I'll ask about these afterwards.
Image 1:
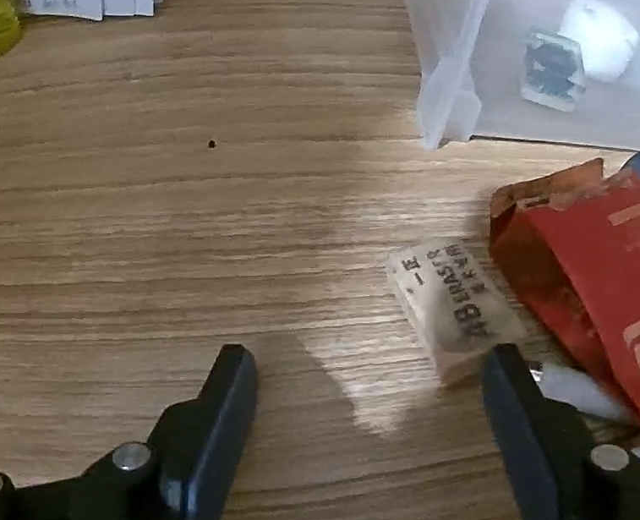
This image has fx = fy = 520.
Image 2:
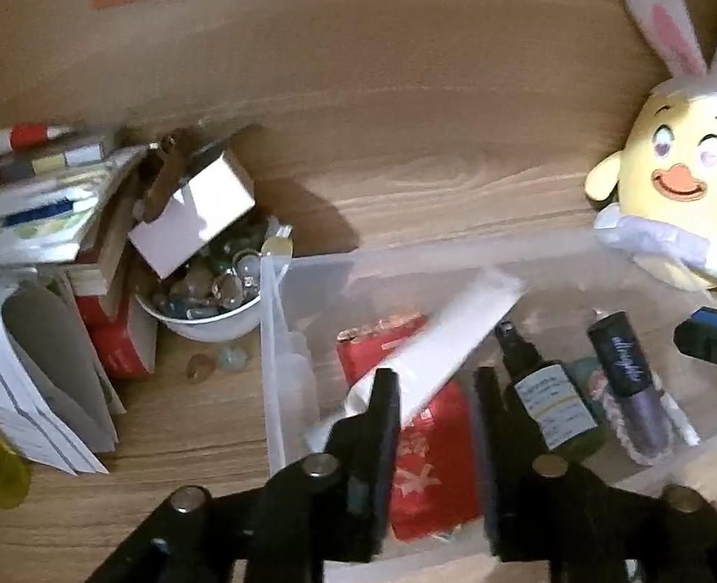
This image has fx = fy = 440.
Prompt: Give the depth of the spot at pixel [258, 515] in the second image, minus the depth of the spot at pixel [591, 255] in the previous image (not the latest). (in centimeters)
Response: -5.5

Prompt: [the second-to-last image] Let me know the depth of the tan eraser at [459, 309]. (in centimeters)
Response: 14.3

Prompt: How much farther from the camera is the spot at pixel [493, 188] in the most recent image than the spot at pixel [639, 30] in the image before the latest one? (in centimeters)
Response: 22.5

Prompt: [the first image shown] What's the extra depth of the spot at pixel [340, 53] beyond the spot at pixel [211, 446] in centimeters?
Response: 12.1

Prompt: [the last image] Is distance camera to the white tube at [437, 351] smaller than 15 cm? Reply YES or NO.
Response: NO.

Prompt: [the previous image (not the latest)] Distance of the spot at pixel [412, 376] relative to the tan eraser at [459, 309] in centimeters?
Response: 2.4

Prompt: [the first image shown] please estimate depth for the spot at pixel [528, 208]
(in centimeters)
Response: 13.7

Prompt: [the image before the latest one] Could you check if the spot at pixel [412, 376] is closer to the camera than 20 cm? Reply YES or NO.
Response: YES.

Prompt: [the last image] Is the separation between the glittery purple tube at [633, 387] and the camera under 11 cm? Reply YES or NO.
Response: NO.

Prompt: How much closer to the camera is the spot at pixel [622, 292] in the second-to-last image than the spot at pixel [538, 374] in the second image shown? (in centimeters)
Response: 9.3

